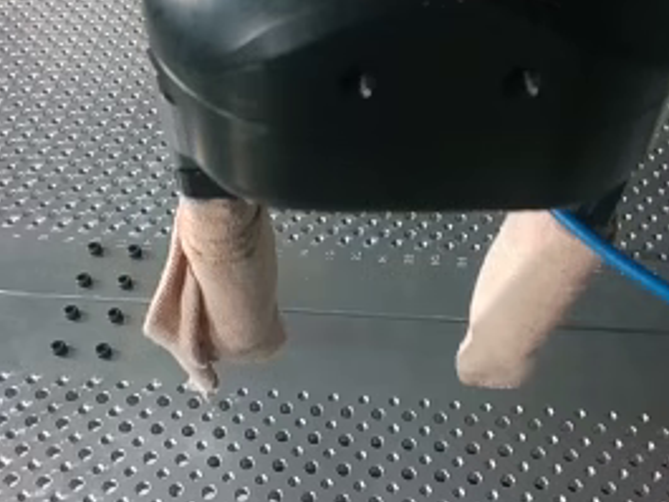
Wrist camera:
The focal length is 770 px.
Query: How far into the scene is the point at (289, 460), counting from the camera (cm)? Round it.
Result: 47 cm.
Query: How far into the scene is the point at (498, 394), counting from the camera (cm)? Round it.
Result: 50 cm.
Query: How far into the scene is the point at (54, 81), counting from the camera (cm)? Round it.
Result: 72 cm.
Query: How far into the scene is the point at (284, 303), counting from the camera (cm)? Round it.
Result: 55 cm.
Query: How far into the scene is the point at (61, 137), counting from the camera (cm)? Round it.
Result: 67 cm.
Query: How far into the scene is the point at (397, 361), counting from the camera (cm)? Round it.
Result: 52 cm.
